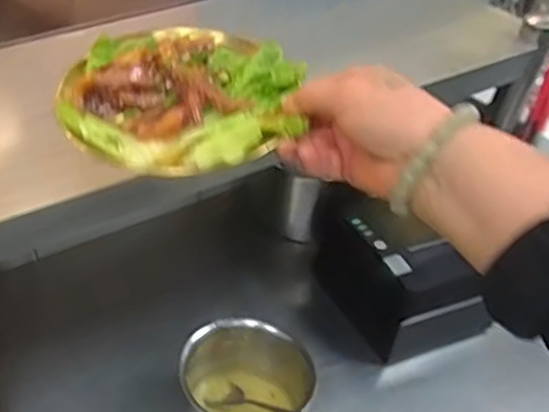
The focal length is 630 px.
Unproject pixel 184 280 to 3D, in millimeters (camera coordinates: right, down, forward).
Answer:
(-129, 106, 884)

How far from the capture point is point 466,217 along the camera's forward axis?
373mm

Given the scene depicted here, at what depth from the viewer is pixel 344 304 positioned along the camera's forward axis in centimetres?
83.3

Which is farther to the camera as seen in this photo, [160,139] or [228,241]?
[228,241]

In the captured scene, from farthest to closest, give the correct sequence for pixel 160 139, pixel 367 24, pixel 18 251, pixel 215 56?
pixel 367 24, pixel 18 251, pixel 215 56, pixel 160 139

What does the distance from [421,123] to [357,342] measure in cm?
49.2

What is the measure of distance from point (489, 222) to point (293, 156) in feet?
0.39

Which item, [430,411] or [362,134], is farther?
[430,411]

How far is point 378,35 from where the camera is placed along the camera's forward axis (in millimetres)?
952

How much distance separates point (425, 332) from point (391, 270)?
0.08 meters

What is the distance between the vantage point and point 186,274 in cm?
88.4

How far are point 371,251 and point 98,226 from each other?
37.2 centimetres

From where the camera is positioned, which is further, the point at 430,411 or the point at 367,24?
the point at 367,24

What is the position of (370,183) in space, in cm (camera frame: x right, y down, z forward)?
(5.5, -1.2, 41.1)

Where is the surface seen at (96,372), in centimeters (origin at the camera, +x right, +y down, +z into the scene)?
(-21.0, 19.7, 70.7)

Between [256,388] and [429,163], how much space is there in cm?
42.4

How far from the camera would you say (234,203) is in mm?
932

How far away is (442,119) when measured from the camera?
0.38 meters

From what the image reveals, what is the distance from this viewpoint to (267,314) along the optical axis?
0.88 metres

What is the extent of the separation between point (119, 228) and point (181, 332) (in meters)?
0.17

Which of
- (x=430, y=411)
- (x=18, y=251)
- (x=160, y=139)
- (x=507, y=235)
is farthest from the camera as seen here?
(x=18, y=251)

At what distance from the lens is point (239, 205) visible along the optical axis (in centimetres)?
93.7

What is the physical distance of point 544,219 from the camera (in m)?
0.35
